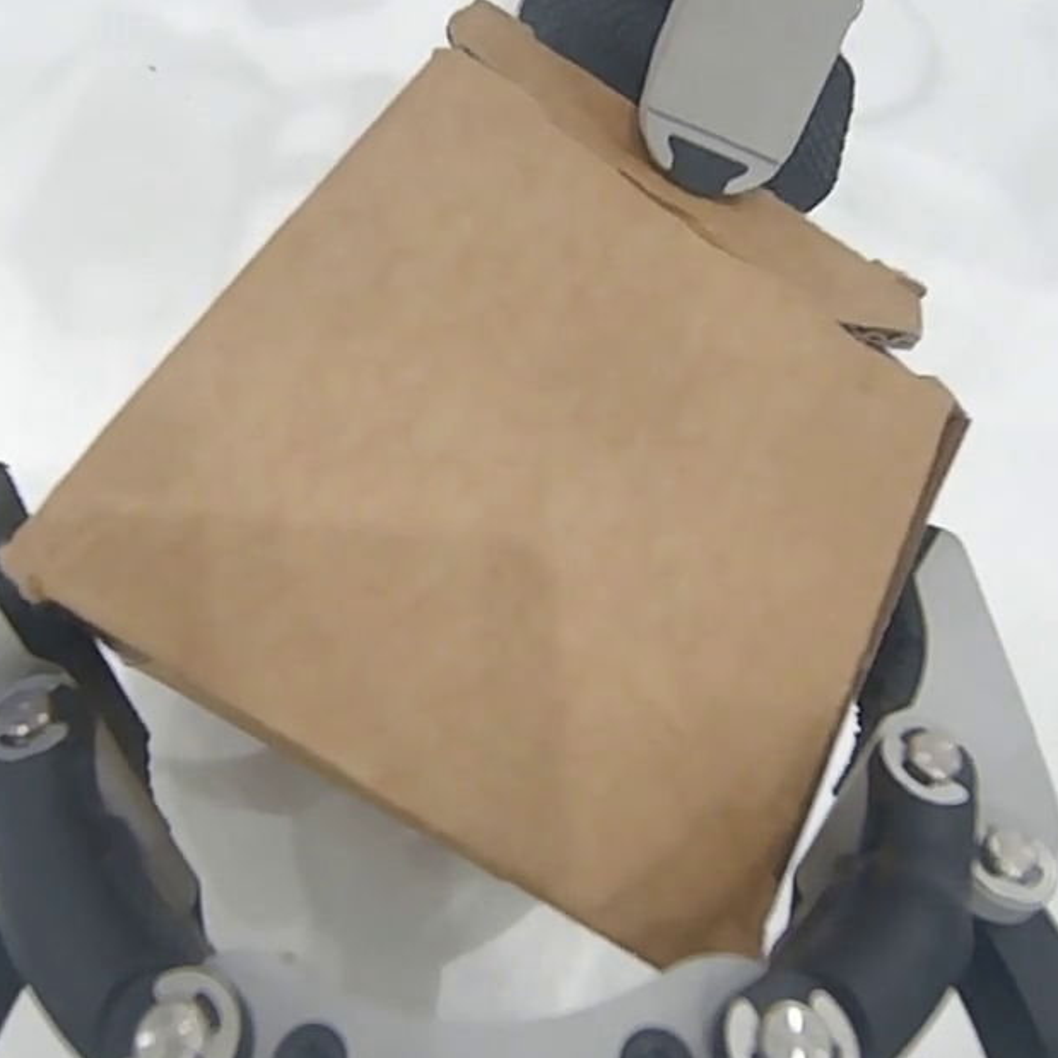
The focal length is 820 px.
the cardboard depth	9.6 cm
the cardboard width estimate	8.8 cm
